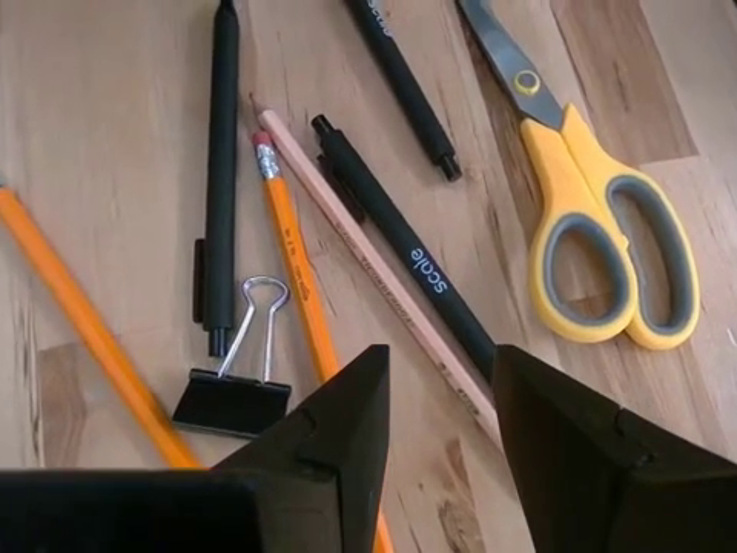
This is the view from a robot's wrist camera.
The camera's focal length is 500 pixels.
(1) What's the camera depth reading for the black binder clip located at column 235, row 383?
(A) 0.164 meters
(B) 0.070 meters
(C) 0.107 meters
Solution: A
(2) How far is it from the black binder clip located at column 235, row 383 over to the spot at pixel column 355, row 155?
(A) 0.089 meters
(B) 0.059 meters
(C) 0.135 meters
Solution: A
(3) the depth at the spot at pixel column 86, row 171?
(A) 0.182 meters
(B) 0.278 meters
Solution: A
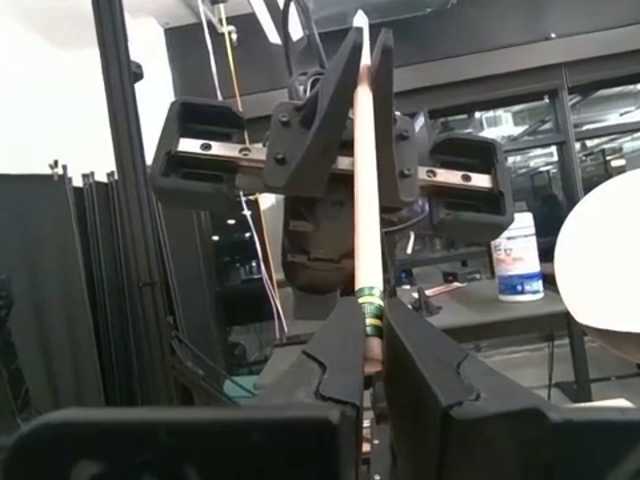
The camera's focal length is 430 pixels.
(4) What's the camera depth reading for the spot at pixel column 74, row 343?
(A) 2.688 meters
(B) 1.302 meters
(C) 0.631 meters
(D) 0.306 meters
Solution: A
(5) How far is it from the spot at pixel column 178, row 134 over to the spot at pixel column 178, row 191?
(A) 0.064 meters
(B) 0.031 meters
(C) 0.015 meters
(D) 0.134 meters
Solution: B
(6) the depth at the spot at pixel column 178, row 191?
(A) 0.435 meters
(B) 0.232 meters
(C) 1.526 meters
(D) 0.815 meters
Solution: B
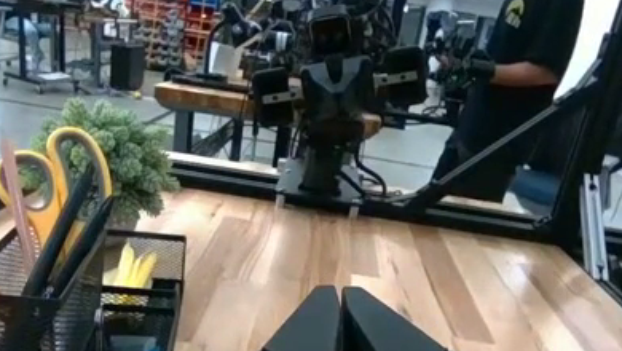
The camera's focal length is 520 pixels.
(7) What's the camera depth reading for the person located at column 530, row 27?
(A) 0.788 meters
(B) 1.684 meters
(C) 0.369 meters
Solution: B
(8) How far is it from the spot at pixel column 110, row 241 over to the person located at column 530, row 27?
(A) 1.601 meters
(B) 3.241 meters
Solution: A
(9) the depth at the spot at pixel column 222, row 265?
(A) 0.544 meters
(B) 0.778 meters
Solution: A
